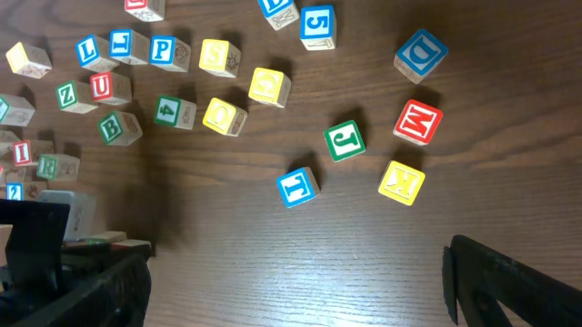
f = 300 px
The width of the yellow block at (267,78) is 0.030 metres.
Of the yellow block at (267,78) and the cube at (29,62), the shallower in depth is the yellow block.
